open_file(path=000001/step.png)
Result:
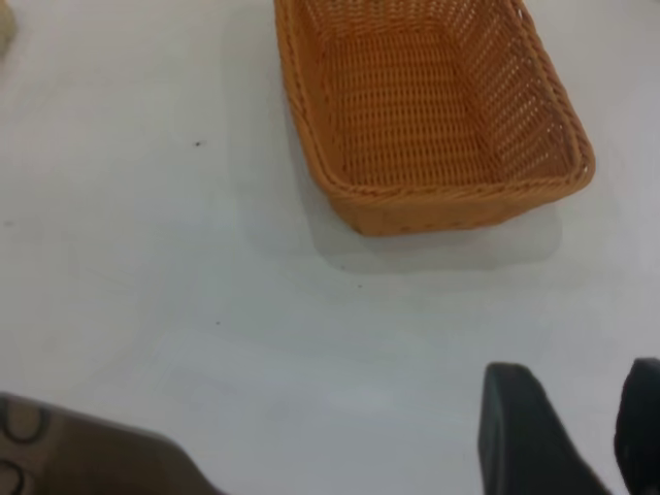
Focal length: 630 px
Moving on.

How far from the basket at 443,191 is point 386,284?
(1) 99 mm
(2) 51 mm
1

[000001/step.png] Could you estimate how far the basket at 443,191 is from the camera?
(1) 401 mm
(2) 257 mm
1

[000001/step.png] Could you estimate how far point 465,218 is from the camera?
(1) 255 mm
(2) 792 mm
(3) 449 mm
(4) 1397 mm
3

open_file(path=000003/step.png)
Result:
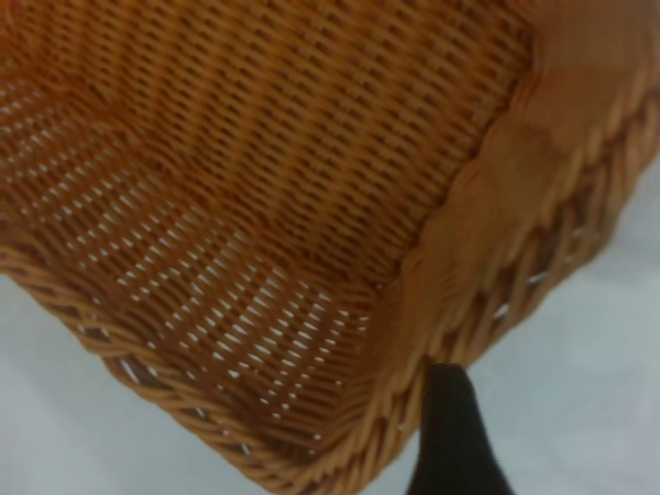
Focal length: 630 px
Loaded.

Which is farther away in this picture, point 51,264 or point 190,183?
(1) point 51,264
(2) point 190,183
2

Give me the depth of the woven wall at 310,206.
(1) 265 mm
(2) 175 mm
1

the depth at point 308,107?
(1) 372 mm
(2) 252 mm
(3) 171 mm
2

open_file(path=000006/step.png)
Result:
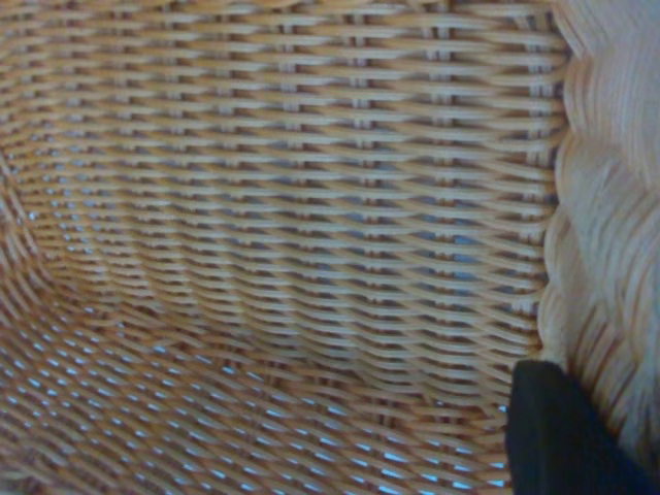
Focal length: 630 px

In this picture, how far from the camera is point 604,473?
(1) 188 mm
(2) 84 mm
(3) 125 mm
2

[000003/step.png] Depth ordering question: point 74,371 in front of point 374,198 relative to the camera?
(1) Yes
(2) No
2

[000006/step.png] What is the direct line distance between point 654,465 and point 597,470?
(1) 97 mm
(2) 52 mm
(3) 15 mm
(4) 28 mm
3

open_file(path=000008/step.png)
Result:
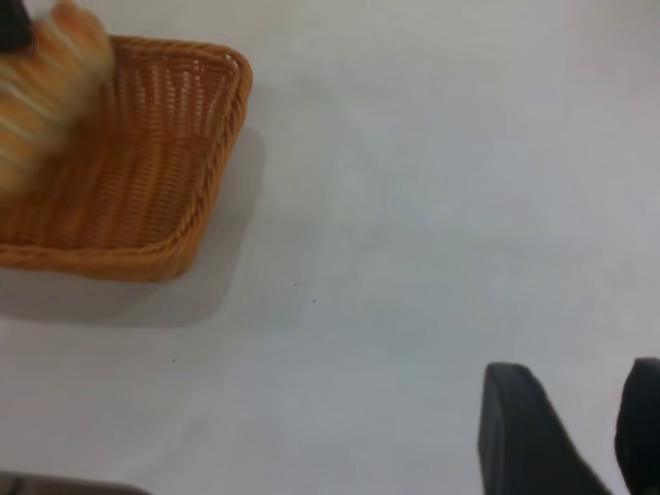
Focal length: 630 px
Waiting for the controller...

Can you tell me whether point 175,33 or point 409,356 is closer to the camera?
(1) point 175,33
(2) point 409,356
2

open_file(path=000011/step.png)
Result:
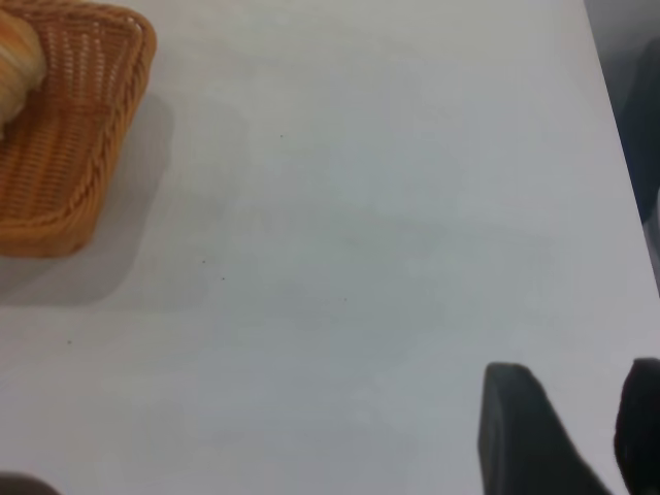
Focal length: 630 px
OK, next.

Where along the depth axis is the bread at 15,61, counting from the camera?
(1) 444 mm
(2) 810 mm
1

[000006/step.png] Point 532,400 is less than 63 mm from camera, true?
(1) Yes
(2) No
2

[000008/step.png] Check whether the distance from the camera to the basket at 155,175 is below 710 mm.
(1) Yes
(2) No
1

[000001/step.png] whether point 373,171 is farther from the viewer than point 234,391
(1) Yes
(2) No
1

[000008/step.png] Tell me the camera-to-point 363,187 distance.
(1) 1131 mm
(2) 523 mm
2

